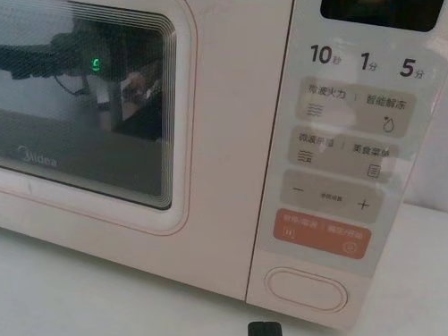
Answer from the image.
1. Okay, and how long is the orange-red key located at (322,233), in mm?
59 mm
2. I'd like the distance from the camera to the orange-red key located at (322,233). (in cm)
22.4 cm
